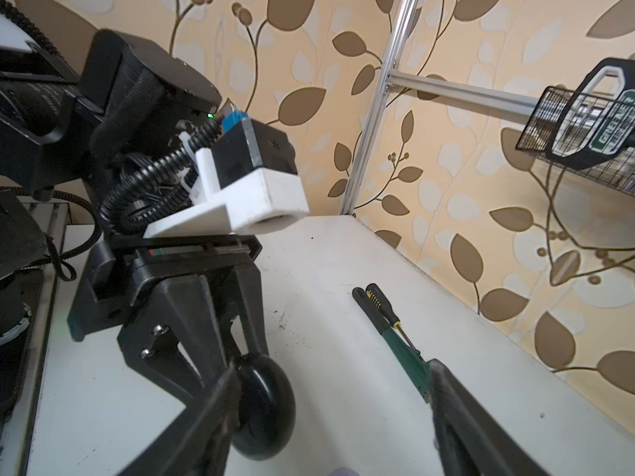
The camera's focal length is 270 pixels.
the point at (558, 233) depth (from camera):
491 mm
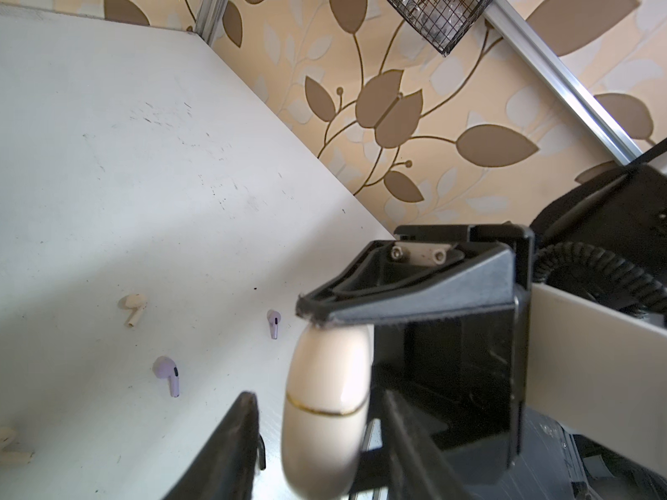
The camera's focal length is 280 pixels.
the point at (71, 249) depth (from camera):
255 mm
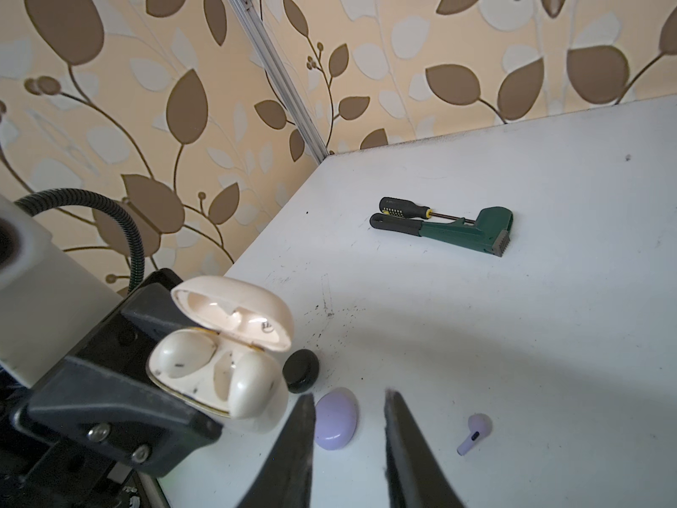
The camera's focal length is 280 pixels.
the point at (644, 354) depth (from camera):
220 mm
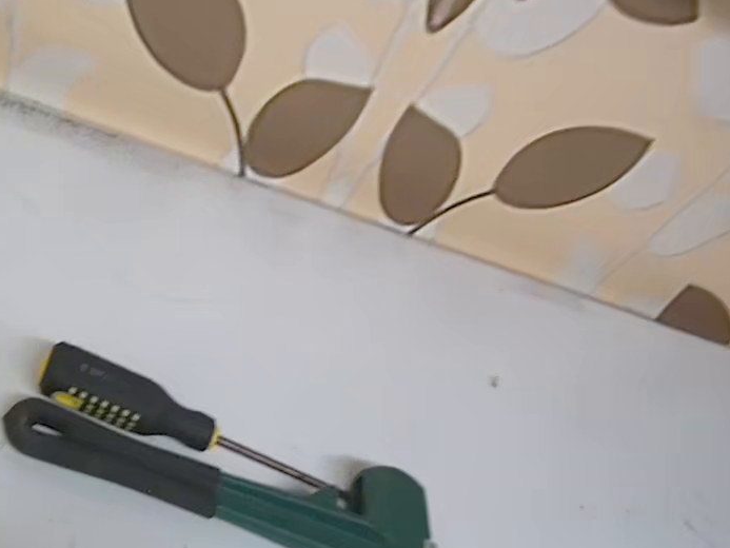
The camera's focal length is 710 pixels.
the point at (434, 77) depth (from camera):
567 mm
